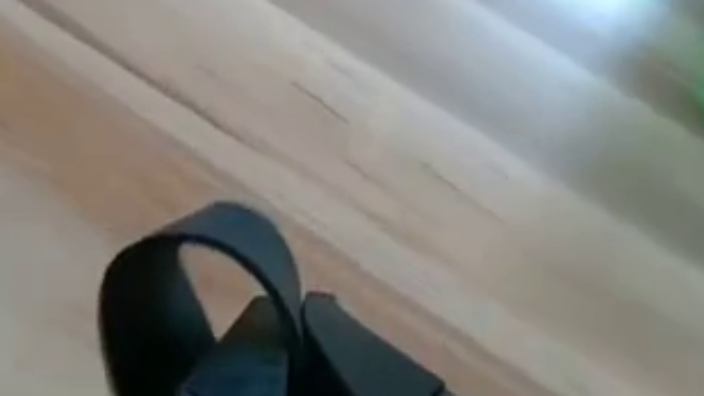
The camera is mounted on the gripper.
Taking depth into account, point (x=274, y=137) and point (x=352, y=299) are 2.0in apart.
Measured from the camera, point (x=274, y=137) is 8.4in away.
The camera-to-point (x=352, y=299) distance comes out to 7.9in.
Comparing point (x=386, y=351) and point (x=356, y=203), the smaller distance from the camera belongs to point (x=386, y=351).
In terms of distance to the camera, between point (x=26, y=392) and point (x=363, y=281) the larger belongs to point (x=363, y=281).
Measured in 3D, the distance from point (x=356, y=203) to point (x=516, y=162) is 2.1in.
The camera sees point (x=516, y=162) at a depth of 9.2in.
